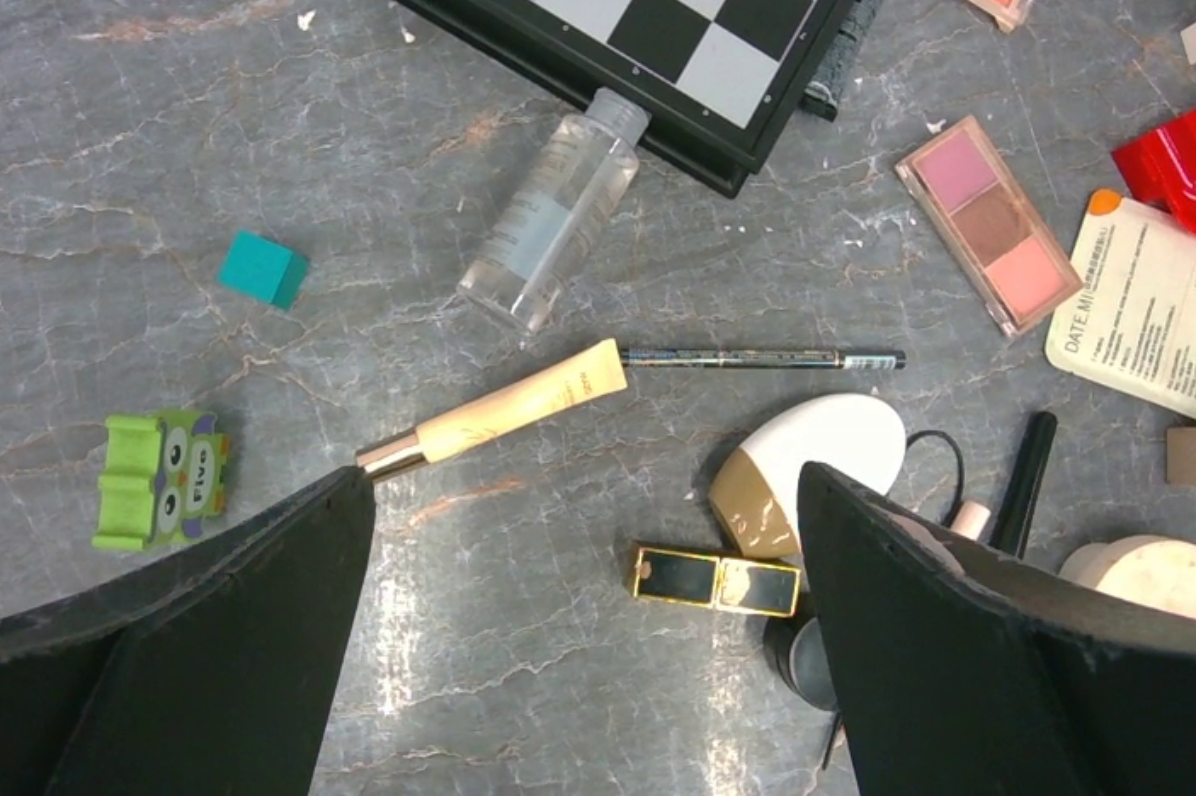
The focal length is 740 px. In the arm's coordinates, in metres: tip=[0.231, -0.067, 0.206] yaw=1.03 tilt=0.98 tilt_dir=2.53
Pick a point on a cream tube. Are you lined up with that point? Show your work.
Cream tube: at (582, 378)
Spot straight below the gripper: (543, 470)
Gap right in the picture ≈ 0.017 m
Gap up in the picture ≈ 0.041 m
Picture right, in the arm's axes = (cos(yaw), sin(yaw)) = (cos(1.03), sin(1.03)) = (0.515, 0.857)
Picture up, in the arm's axes = (-sin(yaw), cos(yaw)) = (-0.857, 0.515)
Move = gap right * picture right + gap up * picture up = 0.017 * (0.515, 0.857) + 0.041 * (-0.857, 0.515) = (-0.026, 0.036) m
Target = tip + move = (0.231, -0.067) + (-0.026, 0.036) = (0.205, -0.031) m
Distance to move = sqrt((-0.026)^2 + 0.036^2) = 0.044 m
Lined up (within 0.02 m)? 0.044 >= 0.02, so no
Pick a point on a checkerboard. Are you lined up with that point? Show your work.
Checkerboard: at (703, 46)
Spot straight below the gripper: (543, 470)
Gap right in the picture ≈ 0.070 m
Gap up in the picture ≈ 0.185 m
Picture right, in the arm's axes = (cos(yaw), sin(yaw)) = (cos(1.03), sin(1.03)) = (0.515, 0.857)
Picture up, in the arm's axes = (-sin(yaw), cos(yaw)) = (-0.857, 0.515)
Move = gap right * picture right + gap up * picture up = 0.070 * (0.515, 0.857) + 0.185 * (-0.857, 0.515) = (-0.122, 0.155) m
Target = tip + move = (0.231, -0.067) + (-0.122, 0.155) = (0.109, 0.088) m
Distance to move = sqrt((-0.122)^2 + 0.155^2) = 0.197 m
Lined up (within 0.02 m)? 0.197 >= 0.02, so no
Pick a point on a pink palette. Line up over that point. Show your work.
Pink palette: at (958, 179)
Spot straight below the gripper: (543, 470)
Gap right in the picture ≈ 0.207 m
Gap up in the picture ≈ 0.142 m
Picture right, in the arm's axes = (cos(yaw), sin(yaw)) = (cos(1.03), sin(1.03)) = (0.515, 0.857)
Picture up, in the arm's axes = (-sin(yaw), cos(yaw)) = (-0.857, 0.515)
Move = gap right * picture right + gap up * picture up = 0.207 * (0.515, 0.857) + 0.142 * (-0.857, 0.515) = (-0.015, 0.251) m
Target = tip + move = (0.231, -0.067) + (-0.015, 0.251) = (0.216, 0.184) m
Distance to move = sqrt((-0.015)^2 + 0.251^2) = 0.251 m
Lined up before the move (within 0.02 m)? 0.251 >= 0.02, so no
